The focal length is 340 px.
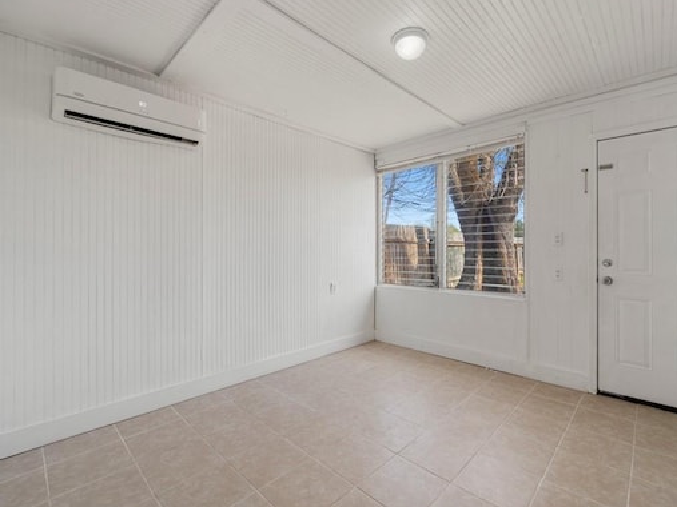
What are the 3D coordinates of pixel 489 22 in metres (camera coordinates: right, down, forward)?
(0.88, -1.34, 1.87)

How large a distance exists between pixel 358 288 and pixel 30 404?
2.97m

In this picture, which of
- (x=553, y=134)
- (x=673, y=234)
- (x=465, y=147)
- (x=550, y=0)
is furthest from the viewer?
(x=465, y=147)

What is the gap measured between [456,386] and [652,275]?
177 centimetres

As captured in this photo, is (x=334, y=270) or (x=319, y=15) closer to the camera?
(x=319, y=15)

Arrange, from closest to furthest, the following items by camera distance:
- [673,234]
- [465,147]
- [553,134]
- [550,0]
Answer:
[550,0] < [673,234] < [553,134] < [465,147]

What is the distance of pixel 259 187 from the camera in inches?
133

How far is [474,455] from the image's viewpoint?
6.39ft

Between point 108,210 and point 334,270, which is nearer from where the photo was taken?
point 108,210

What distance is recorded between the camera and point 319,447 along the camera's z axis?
2139mm

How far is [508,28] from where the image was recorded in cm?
192

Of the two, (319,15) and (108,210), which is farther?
(108,210)

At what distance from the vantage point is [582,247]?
2.68 meters

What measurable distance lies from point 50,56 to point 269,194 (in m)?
1.72

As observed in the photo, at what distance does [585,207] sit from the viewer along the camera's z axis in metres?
2.66

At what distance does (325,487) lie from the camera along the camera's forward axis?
70.1 inches

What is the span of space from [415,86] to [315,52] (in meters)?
0.86

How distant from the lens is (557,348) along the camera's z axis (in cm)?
284

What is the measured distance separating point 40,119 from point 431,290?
139 inches

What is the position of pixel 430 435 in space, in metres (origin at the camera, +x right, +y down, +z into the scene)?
(0.62, 1.20, 2.19)

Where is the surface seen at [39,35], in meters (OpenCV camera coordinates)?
(-1.80, -1.34, 2.28)

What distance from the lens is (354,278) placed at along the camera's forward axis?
4266 millimetres

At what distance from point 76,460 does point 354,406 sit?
5.62 ft
